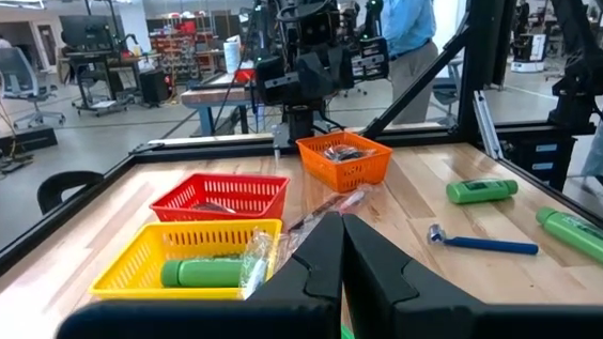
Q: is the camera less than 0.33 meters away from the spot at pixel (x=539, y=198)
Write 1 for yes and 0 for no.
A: 0
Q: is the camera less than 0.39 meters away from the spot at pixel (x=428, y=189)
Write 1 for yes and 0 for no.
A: 0
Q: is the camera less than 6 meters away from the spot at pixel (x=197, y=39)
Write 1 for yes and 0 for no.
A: 1
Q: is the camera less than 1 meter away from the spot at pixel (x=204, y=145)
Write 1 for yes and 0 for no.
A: 1
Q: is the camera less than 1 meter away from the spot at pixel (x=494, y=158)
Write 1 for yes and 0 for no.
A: 1
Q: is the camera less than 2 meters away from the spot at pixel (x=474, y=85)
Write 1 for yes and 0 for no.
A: 1
